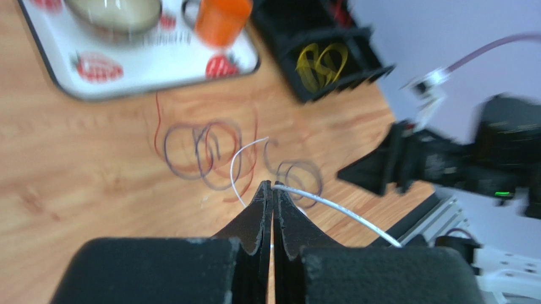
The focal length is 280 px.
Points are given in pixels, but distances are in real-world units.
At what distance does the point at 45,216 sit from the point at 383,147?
0.43m

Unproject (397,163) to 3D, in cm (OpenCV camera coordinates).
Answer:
(16.0, 1.2, 35.4)

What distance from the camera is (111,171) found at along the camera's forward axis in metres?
0.38

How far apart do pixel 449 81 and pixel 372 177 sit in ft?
1.63

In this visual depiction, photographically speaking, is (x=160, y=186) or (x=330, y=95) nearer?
(x=160, y=186)

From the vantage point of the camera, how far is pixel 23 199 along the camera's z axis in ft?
1.06

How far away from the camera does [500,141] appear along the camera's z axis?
0.27m

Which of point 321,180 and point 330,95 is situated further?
point 330,95

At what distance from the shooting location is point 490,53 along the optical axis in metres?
0.62

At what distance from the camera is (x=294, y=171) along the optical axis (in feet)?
1.74

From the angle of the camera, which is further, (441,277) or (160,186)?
(160,186)

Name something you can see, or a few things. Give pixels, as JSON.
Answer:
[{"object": "white cable", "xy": [337, 208]}]

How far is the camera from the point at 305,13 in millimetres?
682

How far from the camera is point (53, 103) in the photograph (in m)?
0.37

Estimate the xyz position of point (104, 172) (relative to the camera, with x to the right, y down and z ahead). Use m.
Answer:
(-0.234, 0.025, 0.375)

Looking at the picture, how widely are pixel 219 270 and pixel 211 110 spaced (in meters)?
0.48

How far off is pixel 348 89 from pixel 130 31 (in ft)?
1.65

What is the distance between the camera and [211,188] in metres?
0.44
